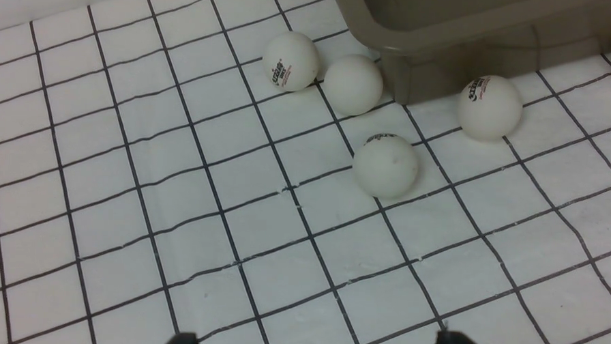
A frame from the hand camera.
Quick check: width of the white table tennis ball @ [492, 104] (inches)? 1.5
